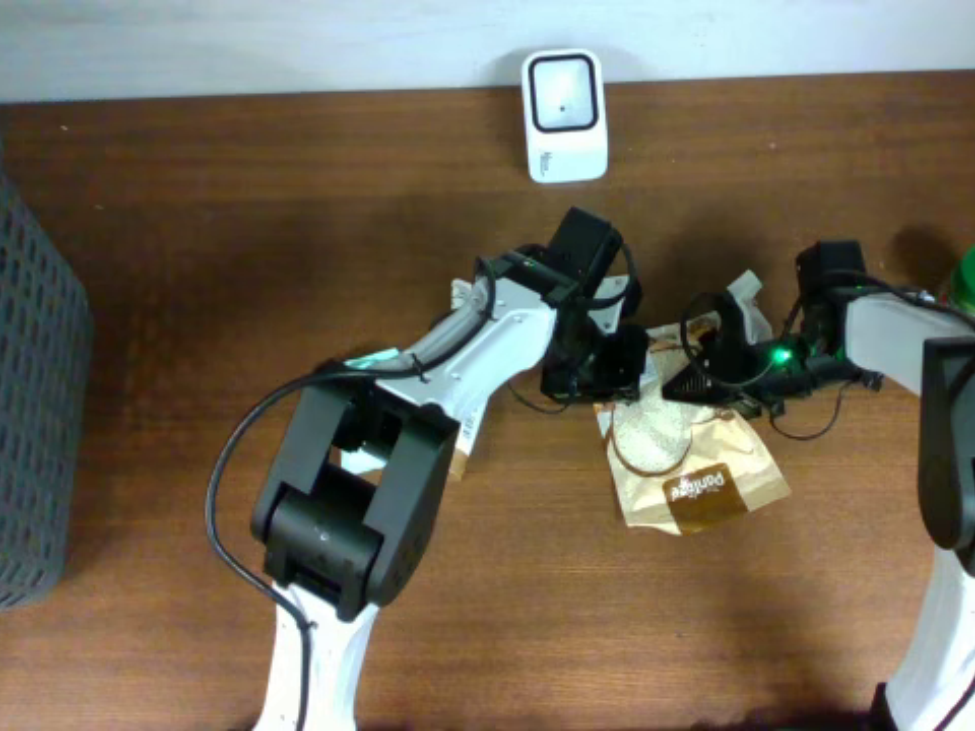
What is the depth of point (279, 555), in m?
0.55
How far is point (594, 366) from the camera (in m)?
0.83
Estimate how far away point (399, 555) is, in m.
0.52
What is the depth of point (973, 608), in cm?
57.9
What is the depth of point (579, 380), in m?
0.84
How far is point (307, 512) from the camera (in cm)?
53.3
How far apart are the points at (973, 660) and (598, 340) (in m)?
0.39
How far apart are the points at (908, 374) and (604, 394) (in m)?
0.30
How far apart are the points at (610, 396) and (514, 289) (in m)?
0.22
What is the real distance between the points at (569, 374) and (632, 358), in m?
0.06
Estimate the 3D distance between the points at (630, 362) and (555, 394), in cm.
8.2
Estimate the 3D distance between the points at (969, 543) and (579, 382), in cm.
38.8
